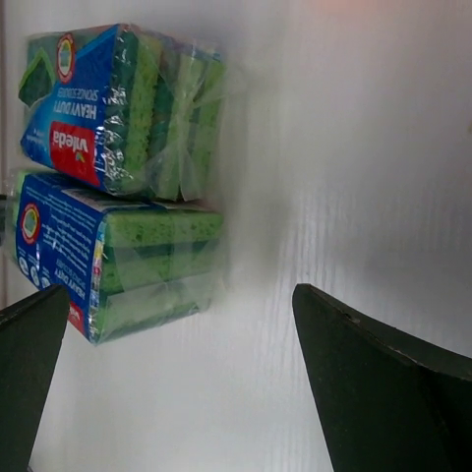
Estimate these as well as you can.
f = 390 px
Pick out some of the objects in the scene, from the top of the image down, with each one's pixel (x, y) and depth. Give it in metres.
1. green sponge pack: [120, 109]; 0.169 m
2. green sponge pack: [125, 266]; 0.173 m

